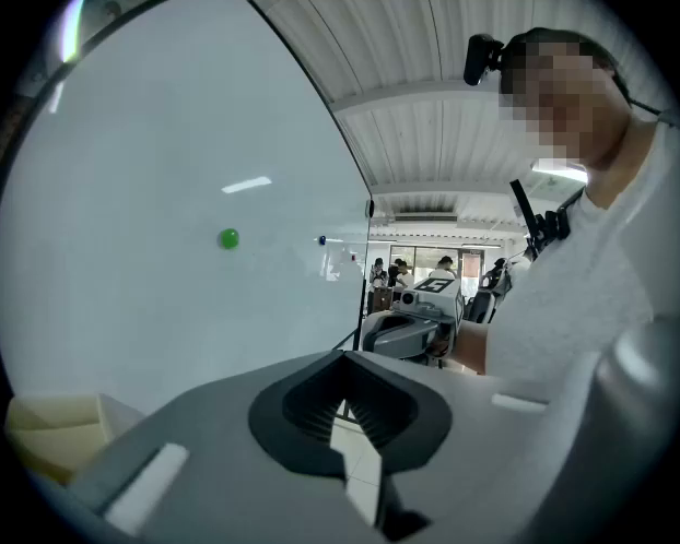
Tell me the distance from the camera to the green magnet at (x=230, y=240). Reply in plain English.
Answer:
Maybe 0.8 ft.
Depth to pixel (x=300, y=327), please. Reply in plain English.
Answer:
1.4 ft or so.
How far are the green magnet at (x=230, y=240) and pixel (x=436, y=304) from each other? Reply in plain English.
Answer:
Just about 1.1 ft.
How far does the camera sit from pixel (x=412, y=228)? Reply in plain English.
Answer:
That's 16.9 ft.
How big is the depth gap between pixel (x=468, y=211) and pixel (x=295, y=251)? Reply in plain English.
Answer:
Close to 11.4 ft.
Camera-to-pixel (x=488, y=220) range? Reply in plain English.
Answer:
Roughly 13.1 ft.
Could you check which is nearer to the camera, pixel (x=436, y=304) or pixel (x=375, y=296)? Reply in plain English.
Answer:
Pixel (x=436, y=304) is the nearer one.
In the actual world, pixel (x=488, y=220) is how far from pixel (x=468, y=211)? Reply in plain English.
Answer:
Roughly 3.2 ft in a straight line.
